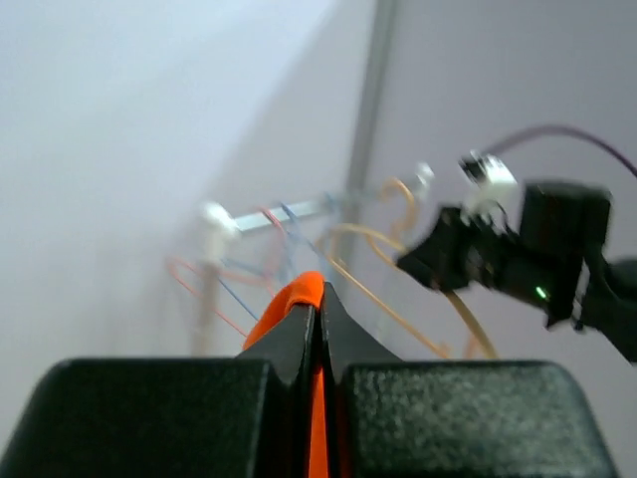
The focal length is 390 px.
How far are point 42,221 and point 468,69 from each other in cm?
70.0

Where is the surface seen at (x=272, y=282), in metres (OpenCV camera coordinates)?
(-0.105, 0.096, 0.872)

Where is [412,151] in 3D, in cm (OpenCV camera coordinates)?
(19.4, -18.2, 80.3)

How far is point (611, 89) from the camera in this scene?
1.827ft

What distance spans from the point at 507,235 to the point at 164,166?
1.530 feet

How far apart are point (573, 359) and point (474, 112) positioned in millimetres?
485

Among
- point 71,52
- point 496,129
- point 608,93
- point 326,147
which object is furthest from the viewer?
point 326,147

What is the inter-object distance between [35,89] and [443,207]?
1.517 ft

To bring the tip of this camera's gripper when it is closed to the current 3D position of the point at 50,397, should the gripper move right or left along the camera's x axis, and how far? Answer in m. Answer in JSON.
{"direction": "left", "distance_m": 0.021}

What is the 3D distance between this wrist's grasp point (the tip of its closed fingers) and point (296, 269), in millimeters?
777

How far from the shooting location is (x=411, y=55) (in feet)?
2.455

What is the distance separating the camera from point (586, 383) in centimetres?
69.1

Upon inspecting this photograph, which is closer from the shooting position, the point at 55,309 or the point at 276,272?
the point at 55,309

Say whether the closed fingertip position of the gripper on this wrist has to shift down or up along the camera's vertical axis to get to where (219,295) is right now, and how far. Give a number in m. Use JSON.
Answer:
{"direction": "down", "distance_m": 0.092}

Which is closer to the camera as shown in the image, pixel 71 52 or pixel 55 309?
pixel 71 52

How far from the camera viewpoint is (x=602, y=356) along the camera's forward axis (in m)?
0.661

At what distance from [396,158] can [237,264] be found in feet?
1.318

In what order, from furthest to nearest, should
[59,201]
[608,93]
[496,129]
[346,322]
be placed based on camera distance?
[496,129] → [608,93] → [59,201] → [346,322]

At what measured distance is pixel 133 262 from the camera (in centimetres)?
59.7

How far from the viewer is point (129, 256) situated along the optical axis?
588mm

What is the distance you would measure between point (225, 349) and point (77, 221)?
43.8 centimetres

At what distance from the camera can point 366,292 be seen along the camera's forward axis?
0.990 m

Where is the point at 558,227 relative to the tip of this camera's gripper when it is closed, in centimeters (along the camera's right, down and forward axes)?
(20.2, -2.8, 17.0)

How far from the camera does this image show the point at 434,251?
0.435 metres

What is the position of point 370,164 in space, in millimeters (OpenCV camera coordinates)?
(118, -170, 883)

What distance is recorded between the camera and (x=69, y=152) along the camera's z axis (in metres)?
0.472

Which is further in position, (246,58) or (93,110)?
(246,58)
